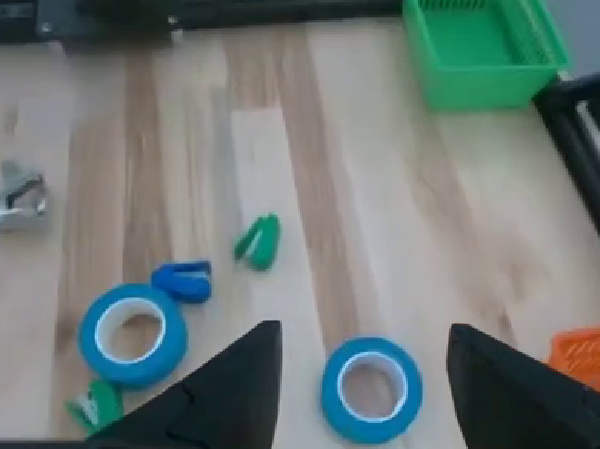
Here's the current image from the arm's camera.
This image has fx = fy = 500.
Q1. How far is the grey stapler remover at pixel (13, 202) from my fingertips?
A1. 13.3 inches.

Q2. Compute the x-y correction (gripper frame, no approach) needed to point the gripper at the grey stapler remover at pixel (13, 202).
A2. 9.0 inches to the left and 1.2 inches down.

